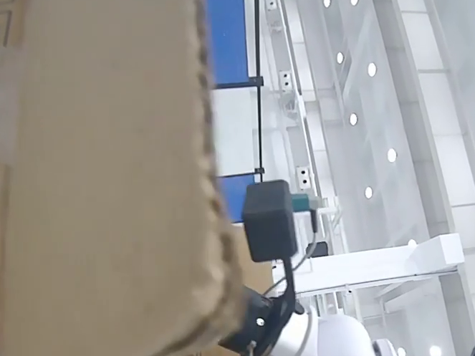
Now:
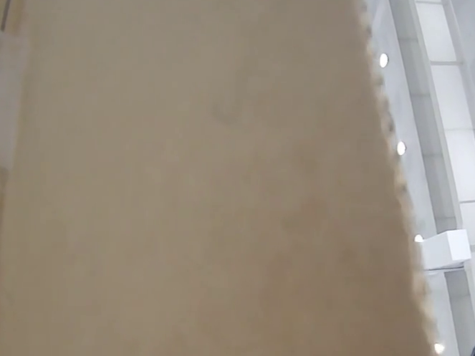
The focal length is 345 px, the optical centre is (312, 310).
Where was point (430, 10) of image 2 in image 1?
[415, 19]
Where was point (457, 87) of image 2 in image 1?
[445, 93]
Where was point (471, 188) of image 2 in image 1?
[462, 193]
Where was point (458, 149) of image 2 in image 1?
[447, 154]
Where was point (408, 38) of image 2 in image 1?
[395, 47]
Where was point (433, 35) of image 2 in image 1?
[419, 44]
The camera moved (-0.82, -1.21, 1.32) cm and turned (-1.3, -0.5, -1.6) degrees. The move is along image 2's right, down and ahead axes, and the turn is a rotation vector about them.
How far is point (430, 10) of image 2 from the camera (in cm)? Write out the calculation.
In image 1: (415, 19)
Lens distortion: too large to triangulate
Depth by eye: about 526.0 cm
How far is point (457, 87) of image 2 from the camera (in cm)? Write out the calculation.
In image 1: (445, 93)
Lens distortion: too large to triangulate
Depth by eye: about 521.8 cm
